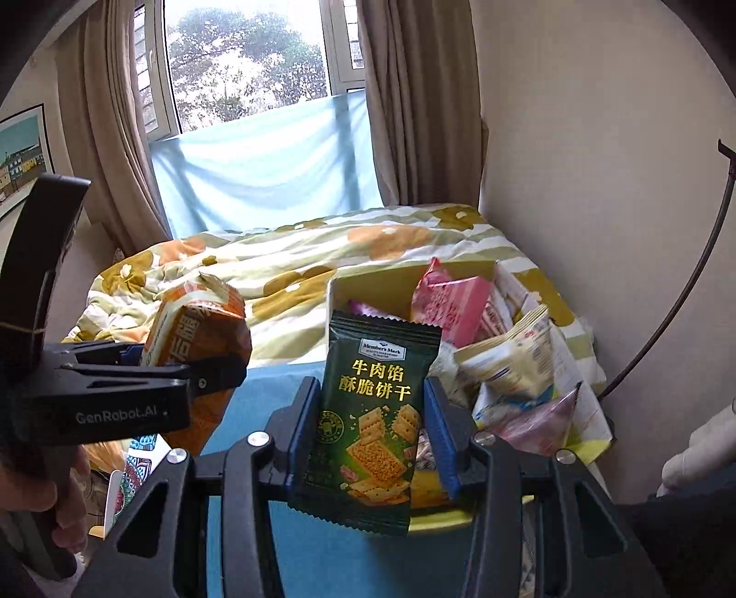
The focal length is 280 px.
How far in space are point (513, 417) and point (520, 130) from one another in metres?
1.211

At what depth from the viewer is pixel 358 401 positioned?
0.108 m

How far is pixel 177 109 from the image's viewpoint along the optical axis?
966 mm

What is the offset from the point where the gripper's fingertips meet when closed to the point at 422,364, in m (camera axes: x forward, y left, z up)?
(-0.011, -0.021, 0.015)

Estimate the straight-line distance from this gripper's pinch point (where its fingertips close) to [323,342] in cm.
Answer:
61.8

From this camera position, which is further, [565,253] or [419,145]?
[419,145]

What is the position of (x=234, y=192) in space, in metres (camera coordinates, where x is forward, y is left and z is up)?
(1.368, 0.764, 0.685)

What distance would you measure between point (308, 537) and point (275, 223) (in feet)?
5.156

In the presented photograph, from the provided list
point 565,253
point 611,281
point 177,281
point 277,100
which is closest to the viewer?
point 611,281

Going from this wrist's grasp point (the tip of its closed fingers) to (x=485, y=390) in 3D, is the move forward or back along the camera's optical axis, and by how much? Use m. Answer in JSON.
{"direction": "forward", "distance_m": 0.099}

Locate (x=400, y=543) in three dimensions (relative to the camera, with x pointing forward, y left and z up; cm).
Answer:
(23.6, -3.5, -25.5)

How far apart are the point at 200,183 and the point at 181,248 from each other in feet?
1.465

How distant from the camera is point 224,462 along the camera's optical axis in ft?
0.209

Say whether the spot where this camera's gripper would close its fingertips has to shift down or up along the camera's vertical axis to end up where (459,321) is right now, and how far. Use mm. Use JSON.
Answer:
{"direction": "up", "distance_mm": 28}

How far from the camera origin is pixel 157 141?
101.8 cm

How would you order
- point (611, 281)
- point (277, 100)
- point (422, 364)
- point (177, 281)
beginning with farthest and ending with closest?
1. point (277, 100)
2. point (177, 281)
3. point (611, 281)
4. point (422, 364)

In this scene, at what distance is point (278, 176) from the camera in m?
1.380

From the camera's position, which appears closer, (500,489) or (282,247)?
(500,489)

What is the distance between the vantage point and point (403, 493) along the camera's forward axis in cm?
9.2

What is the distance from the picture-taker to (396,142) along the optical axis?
3.949 feet

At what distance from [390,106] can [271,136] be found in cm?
64.5

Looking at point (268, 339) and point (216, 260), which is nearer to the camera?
point (268, 339)

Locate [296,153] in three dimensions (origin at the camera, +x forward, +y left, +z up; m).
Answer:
(1.324, 0.395, 0.872)

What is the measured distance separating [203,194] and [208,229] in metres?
0.228

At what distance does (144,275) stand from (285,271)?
734mm

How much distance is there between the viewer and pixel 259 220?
1.491 m

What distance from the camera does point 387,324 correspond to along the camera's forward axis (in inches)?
4.97
